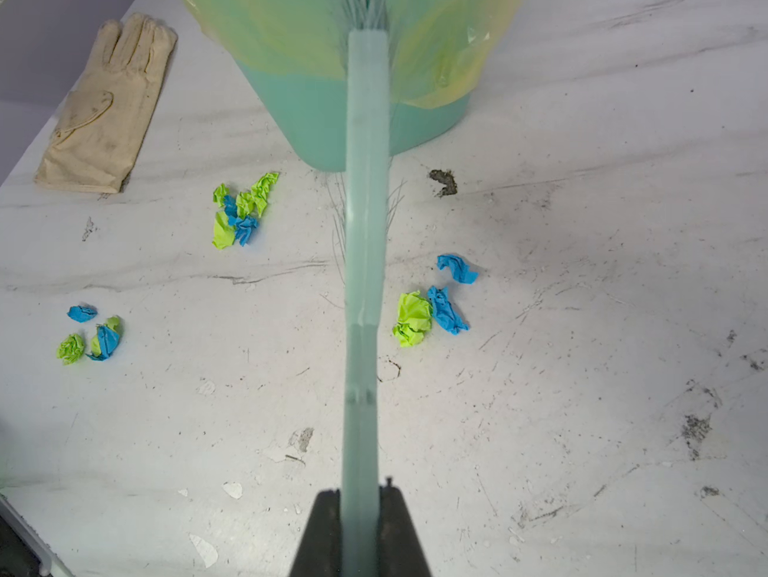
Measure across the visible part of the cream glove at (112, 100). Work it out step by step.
Physical size ~ 24.2 cm
Edge pixels: (75, 191), (147, 15)
Size in the image = sqrt((147 - 75)**2 + (191 - 15)**2) = 190 px
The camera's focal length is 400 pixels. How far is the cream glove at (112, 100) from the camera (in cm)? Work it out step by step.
Distance = focal length * physical size / size in the image = 400 * 24.2 / 190 = 50.9 cm
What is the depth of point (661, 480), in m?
0.266
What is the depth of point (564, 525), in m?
0.270
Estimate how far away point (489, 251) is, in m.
0.340
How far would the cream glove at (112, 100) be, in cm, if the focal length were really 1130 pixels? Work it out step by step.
Distance = focal length * physical size / size in the image = 1130 * 24.2 / 190 = 143.9 cm
